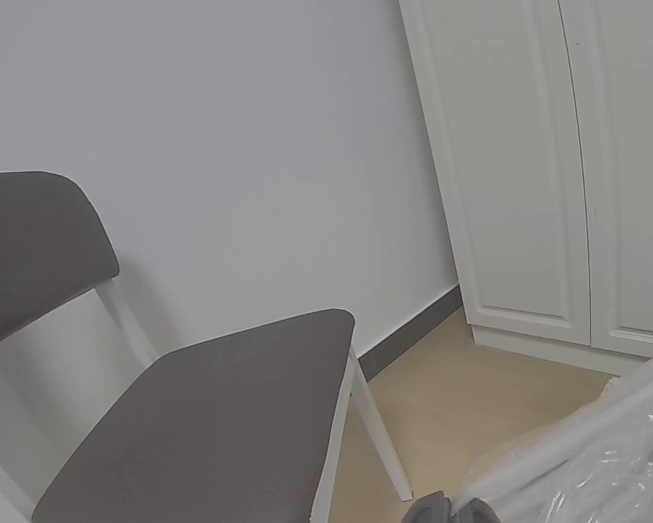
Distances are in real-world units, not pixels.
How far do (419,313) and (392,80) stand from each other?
30.67 inches

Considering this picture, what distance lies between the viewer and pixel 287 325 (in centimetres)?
54.5

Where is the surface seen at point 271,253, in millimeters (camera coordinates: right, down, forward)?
(-136, -20, 922)

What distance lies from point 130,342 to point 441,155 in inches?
31.98

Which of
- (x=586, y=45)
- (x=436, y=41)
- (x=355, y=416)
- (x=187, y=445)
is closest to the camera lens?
(x=187, y=445)

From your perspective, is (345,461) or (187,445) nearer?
(187,445)

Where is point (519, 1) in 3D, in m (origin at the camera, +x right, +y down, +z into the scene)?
(0.344, -0.553, 0.591)

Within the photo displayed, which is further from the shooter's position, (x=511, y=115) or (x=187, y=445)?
(x=511, y=115)

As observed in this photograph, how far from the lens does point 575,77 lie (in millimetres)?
558

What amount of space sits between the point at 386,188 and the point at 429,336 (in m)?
0.53

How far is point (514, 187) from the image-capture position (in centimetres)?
76.2

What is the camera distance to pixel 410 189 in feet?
3.83

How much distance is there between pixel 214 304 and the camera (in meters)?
0.85

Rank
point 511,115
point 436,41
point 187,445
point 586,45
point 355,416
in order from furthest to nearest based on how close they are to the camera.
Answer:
point 355,416 → point 436,41 → point 511,115 → point 586,45 → point 187,445

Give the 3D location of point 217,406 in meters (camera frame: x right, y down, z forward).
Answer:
(-0.128, 0.156, 0.394)

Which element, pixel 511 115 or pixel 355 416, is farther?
pixel 355 416

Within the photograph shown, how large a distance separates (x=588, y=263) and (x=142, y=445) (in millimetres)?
862

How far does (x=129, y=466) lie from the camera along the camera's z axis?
1.115 ft

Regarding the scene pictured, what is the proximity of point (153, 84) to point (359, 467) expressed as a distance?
96.0 centimetres

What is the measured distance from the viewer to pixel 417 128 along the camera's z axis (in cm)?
116.8

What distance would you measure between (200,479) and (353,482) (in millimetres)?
570

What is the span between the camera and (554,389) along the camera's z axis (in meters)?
0.74

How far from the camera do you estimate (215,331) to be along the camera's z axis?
2.784 feet
